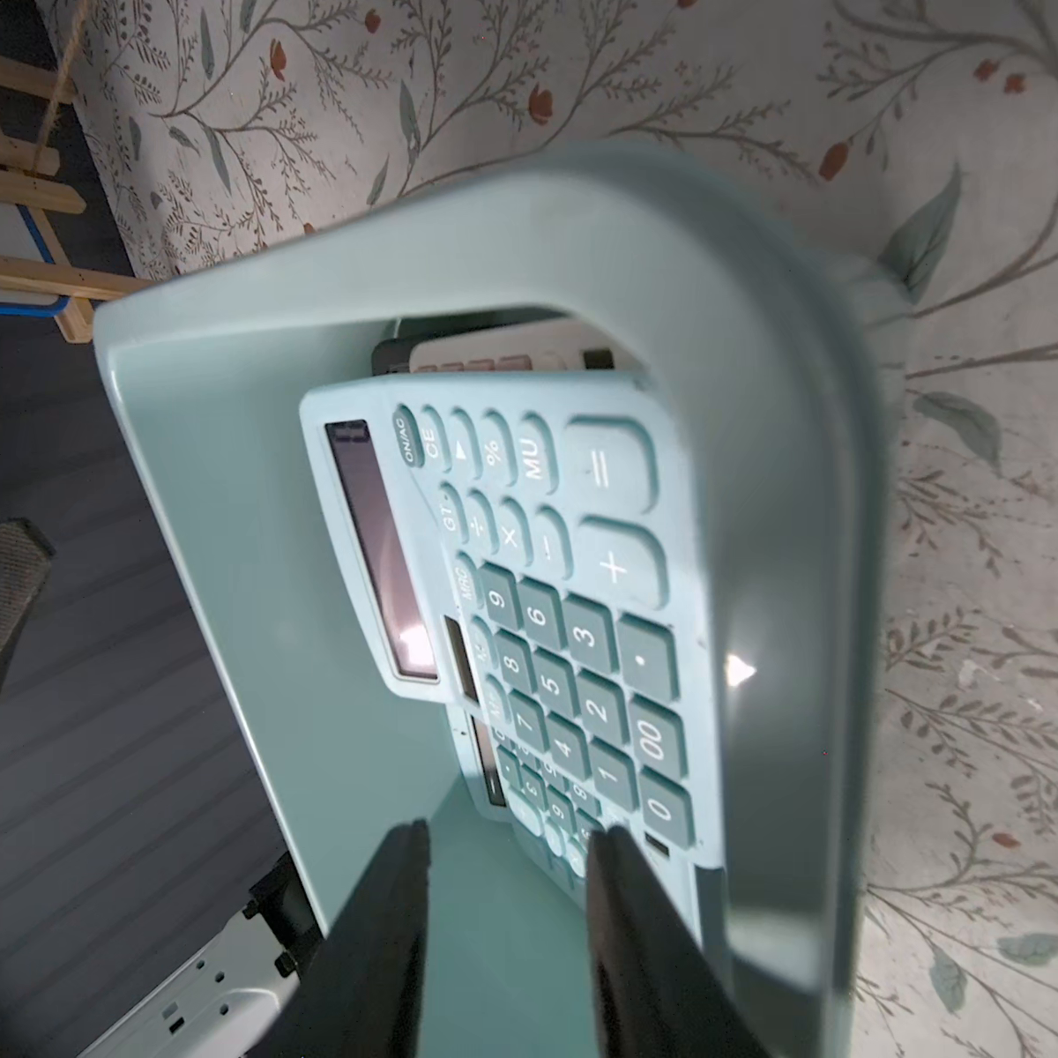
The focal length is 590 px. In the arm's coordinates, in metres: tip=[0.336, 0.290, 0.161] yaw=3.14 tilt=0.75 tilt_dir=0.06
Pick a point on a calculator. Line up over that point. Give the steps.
Calculator: at (554, 597)
Going straight down, the gripper lands at: (836, 510)
Offset right in the image ≈ -0.042 m
Offset up in the image ≈ -0.004 m
Image right, in the arm's axes = (cos(yaw), sin(yaw)) = (cos(3.14), sin(3.14)) = (-1.000, 0.002)
Image up, in the arm's axes = (-sin(yaw), cos(yaw)) = (-0.002, -1.000)
Move = offset right × image right + offset up × image up = -0.042 × (-1.000, 0.002) + (-0.004) × (-0.002, -1.000) = (0.042, 0.004) m
New position = tip + move = (0.336, 0.290) + (0.042, 0.004) = (0.378, 0.294) m
Length of the move = √(0.042² + 0.004²) = 0.042 m
Lined up to begin with (within 0.02 m)? 0.042 ≥ 0.02, so no
